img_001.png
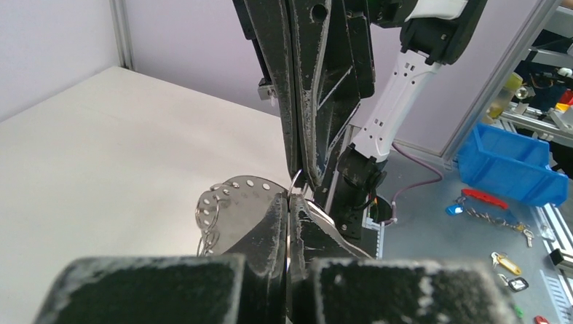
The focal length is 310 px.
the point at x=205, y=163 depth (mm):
712
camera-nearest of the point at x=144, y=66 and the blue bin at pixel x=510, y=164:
blue bin at pixel x=510, y=164
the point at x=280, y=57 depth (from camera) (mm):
152
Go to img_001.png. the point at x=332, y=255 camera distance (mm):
79
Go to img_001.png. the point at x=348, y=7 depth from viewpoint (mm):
175
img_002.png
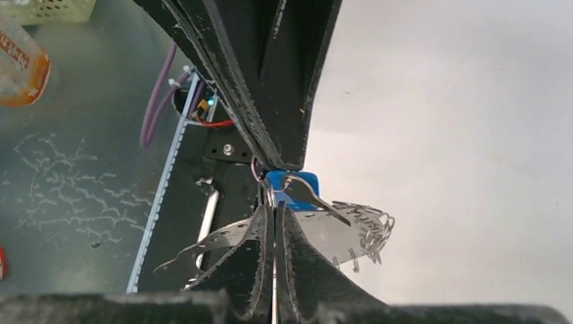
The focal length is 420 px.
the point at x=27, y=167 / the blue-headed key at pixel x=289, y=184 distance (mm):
542
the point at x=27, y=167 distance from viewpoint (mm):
570
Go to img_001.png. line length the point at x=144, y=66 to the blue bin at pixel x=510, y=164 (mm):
1076
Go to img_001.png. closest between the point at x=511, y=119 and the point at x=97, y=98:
point at x=97, y=98
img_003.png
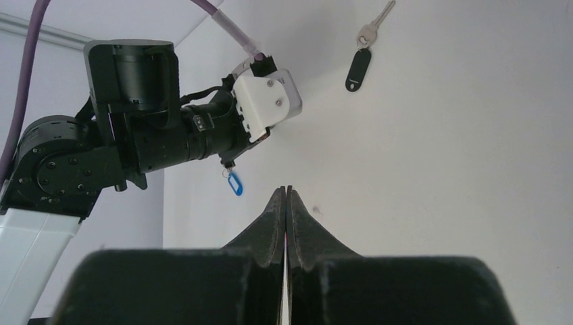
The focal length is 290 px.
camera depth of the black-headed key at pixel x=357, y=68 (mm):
329
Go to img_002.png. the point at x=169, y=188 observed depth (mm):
524
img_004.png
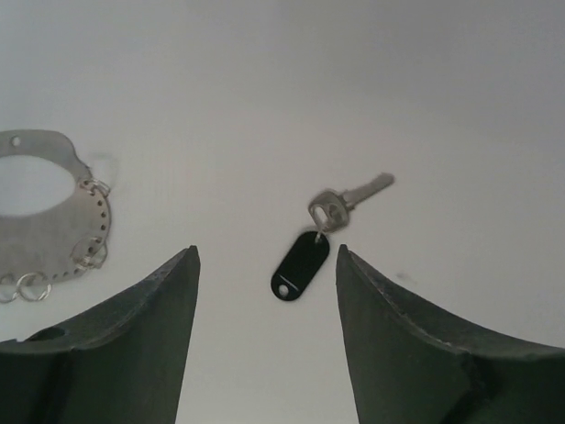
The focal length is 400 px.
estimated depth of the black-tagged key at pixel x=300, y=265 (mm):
244
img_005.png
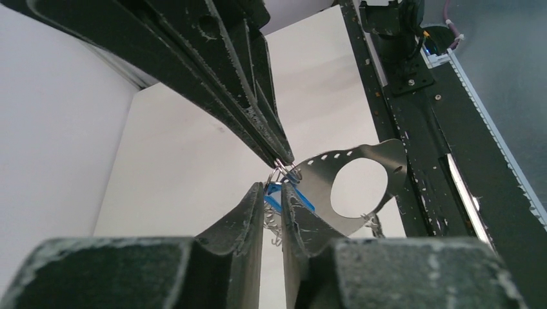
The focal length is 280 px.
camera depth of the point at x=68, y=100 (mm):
721
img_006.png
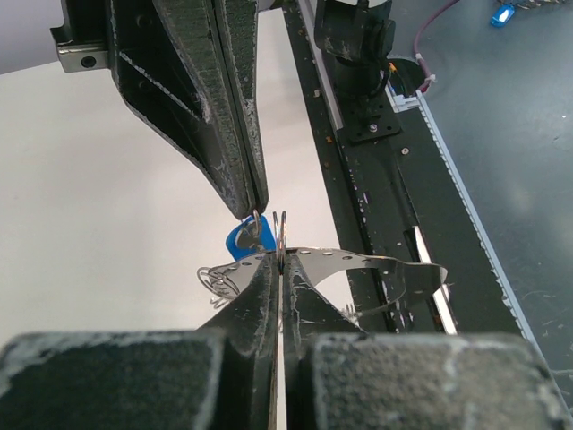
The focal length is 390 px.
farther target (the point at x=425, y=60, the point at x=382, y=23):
point at x=425, y=60
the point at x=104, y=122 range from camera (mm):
618
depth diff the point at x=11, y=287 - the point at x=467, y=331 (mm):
112
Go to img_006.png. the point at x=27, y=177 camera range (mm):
585
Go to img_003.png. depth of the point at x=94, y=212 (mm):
708
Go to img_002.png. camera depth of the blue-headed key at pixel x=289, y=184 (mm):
161
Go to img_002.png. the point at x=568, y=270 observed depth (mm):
423
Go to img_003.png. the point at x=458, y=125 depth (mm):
251
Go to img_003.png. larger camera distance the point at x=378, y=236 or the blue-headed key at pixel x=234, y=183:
blue-headed key at pixel x=234, y=183
